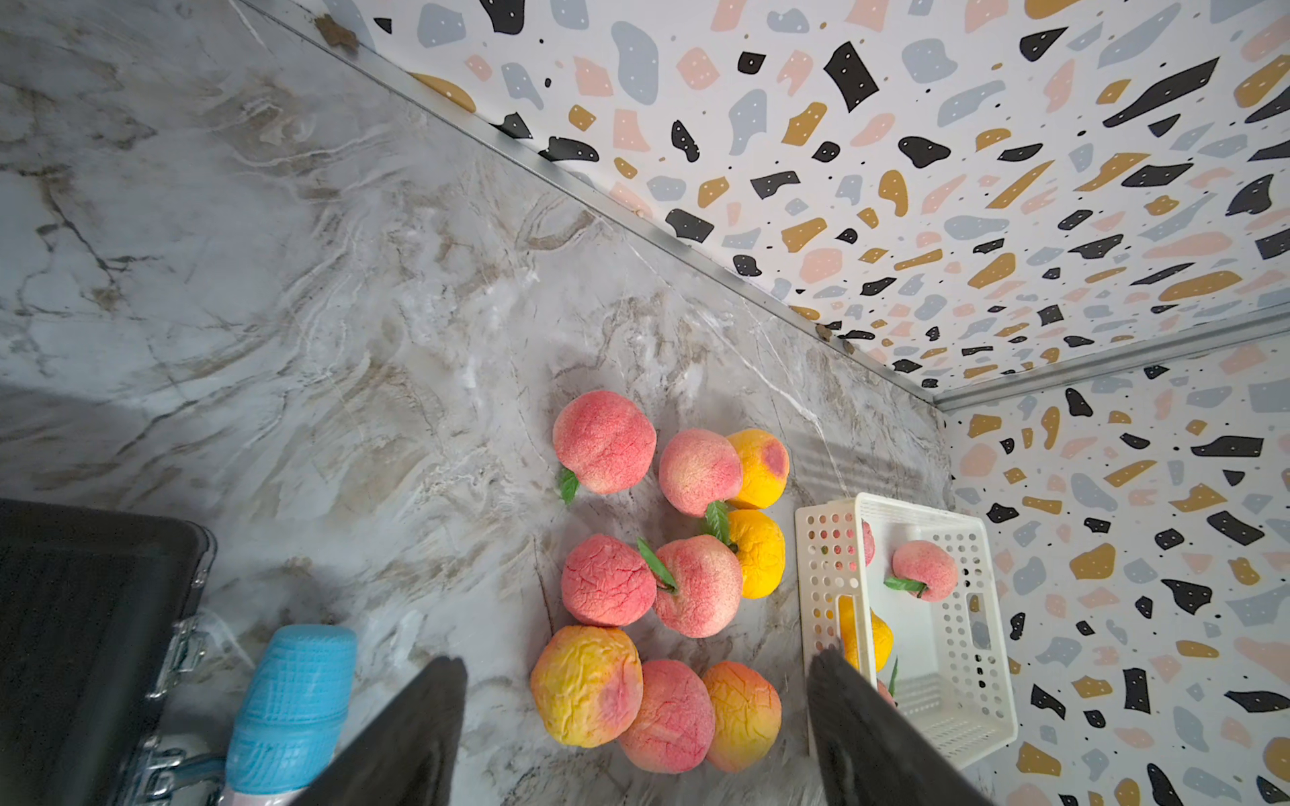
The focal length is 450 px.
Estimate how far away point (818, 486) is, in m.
0.557
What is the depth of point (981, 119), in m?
0.377
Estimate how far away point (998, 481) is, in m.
0.793
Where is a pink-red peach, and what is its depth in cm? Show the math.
Location: (602, 434)
Edge pixels: (570, 403), (640, 479)
Span in pixels = √((640 − 570)² + (479 − 403)²) = 103 px
True span ≈ 7.2 cm
Distance from the camera = focal length × true span / span in pixels = 450 × 7.2 / 103 = 31.5 cm
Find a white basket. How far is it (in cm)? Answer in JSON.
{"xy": [951, 681], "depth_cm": 62.1}
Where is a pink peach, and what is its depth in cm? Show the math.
Location: (701, 471)
Edge pixels: (662, 491), (734, 448)
Span in pixels = √((734 − 662)² + (491 − 448)²) = 84 px
True span ≈ 6.8 cm
Distance from the camera = focal length × true span / span in pixels = 450 × 6.8 / 84 = 36.4 cm
